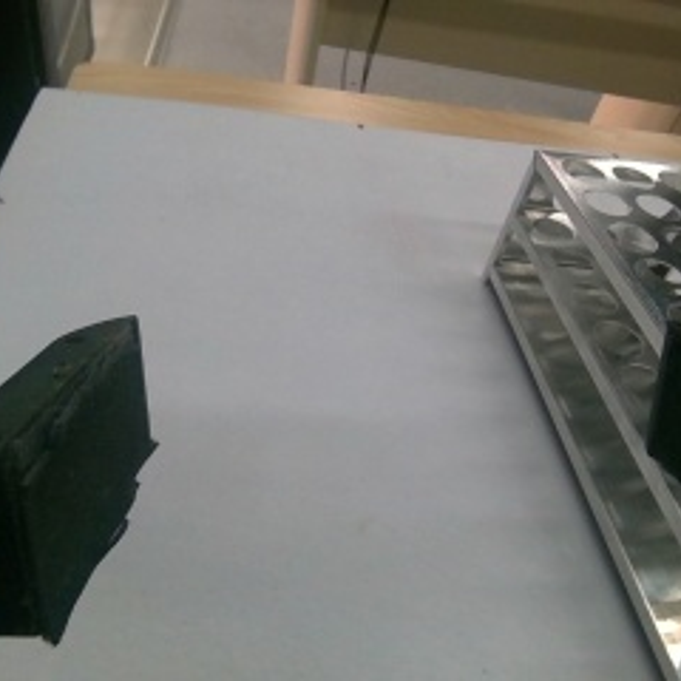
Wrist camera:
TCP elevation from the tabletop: 10.6 centimetres
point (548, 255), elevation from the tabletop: 4.3 centimetres
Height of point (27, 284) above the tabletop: 0.0 centimetres
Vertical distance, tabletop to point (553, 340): 2.2 centimetres
